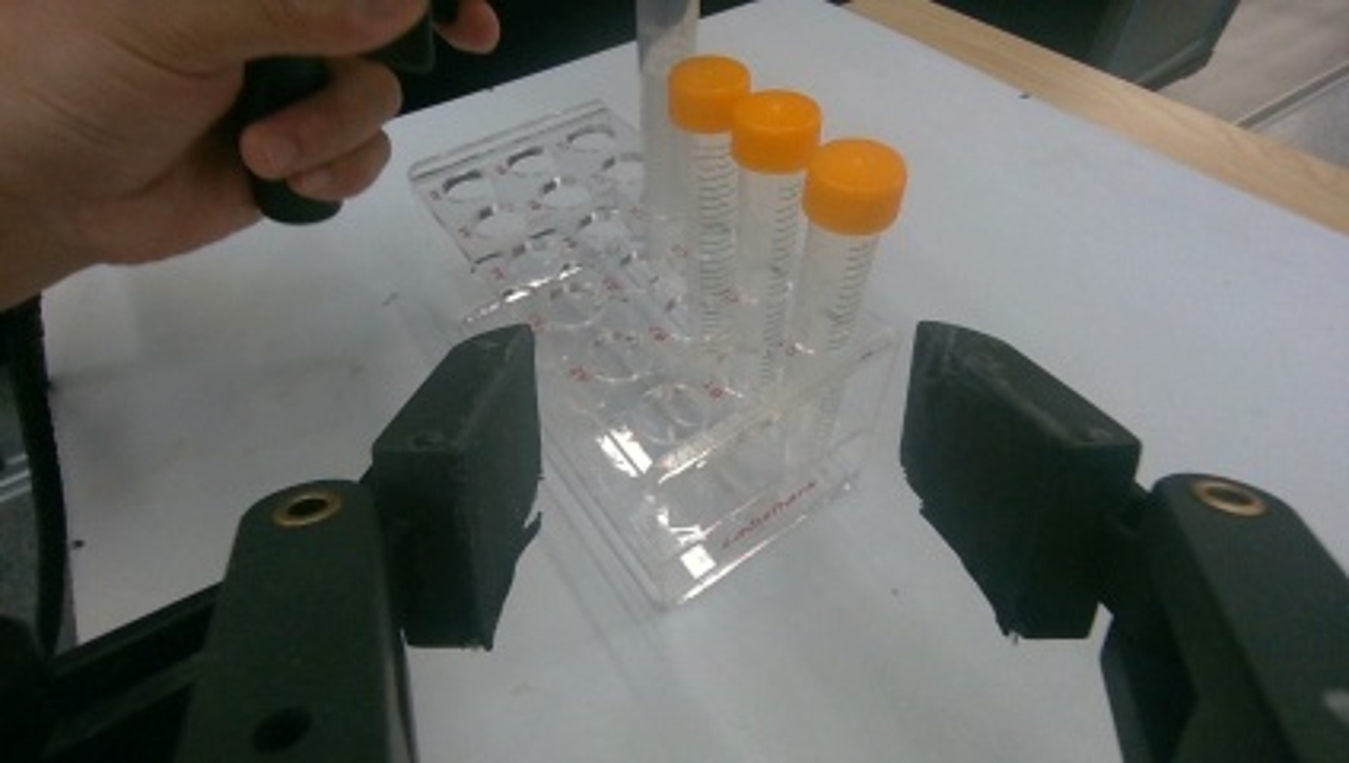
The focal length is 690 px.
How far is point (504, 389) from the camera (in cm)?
8.6
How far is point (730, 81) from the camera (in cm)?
16.8
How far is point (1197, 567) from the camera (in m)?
0.060
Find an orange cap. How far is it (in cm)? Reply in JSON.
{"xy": [860, 173], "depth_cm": 14.3}
